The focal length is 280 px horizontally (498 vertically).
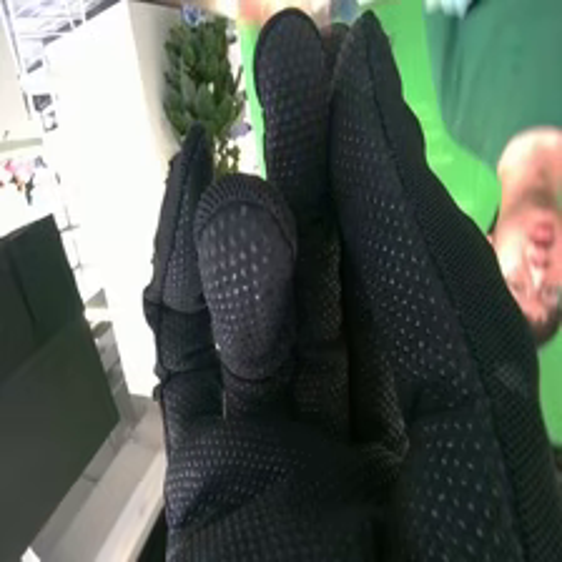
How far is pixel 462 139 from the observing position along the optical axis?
728mm

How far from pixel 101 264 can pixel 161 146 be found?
2.975 ft

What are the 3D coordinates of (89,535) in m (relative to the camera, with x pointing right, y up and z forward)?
(-1.393, -1.033, 2.006)

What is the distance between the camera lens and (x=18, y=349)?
0.554m

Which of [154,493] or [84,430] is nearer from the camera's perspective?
[84,430]

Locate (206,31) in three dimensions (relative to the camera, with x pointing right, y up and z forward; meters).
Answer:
(-0.563, 1.019, 2.060)

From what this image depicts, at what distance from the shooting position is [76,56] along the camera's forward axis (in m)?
2.108

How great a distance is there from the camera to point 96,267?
255.3cm

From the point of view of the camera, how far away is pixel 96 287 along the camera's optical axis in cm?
260.6

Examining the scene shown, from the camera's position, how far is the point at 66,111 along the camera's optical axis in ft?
7.388

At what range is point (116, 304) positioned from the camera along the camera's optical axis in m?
2.579

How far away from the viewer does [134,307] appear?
2521 millimetres

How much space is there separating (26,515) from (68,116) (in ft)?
7.644

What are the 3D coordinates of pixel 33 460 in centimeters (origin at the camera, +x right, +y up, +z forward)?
(-50.0, -20.4, 56.2)

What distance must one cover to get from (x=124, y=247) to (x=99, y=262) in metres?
0.328

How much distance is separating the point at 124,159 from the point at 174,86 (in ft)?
1.673

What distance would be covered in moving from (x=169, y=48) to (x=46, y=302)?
1.885 m

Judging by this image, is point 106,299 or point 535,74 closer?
point 535,74

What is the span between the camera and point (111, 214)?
7.775 ft

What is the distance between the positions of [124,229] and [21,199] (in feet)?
6.620
